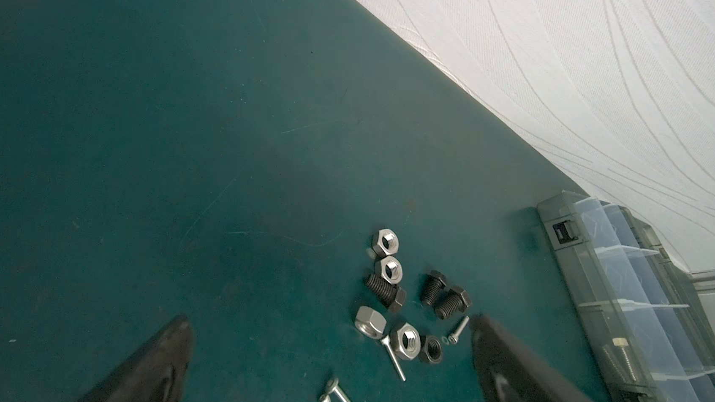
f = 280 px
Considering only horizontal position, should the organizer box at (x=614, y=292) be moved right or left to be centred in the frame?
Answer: Left
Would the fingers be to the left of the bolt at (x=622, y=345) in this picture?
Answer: Yes
